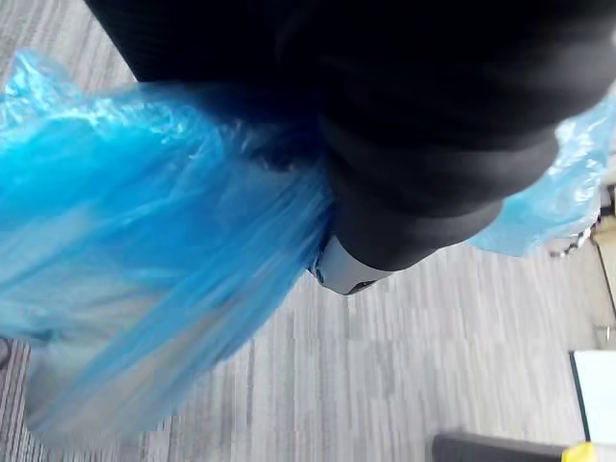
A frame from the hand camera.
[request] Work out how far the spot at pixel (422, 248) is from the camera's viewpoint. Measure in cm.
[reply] About 8.8 centimetres
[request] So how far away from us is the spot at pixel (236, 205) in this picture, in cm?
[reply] About 8.3 centimetres
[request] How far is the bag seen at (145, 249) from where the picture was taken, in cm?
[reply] About 8.7 centimetres
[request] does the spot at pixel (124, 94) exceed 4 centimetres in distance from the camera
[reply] Yes
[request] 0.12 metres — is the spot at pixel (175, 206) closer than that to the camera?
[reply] Yes
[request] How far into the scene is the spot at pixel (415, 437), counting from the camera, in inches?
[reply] About 41.5 inches
